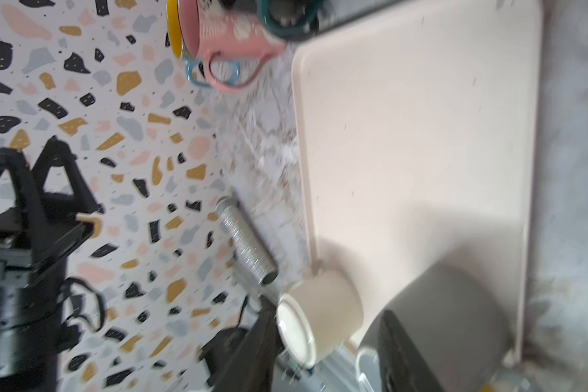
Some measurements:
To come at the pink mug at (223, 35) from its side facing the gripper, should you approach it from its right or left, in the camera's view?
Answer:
right
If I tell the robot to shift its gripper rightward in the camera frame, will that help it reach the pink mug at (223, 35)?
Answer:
no
